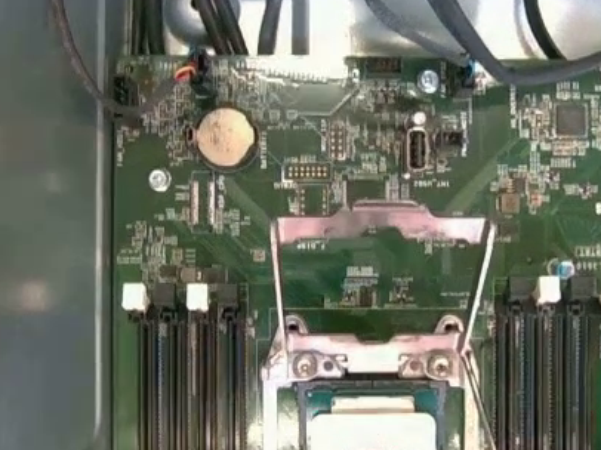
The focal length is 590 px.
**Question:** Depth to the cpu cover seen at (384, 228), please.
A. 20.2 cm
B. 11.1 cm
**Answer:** A. 20.2 cm

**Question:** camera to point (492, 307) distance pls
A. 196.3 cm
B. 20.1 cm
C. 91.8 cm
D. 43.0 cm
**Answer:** B. 20.1 cm

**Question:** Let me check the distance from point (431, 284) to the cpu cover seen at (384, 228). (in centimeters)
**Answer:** 2.6 cm

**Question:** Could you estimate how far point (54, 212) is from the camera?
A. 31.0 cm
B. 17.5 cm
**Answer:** B. 17.5 cm

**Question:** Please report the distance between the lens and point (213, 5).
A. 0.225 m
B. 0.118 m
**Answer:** A. 0.225 m

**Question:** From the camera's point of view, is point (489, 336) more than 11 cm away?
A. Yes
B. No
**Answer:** A. Yes

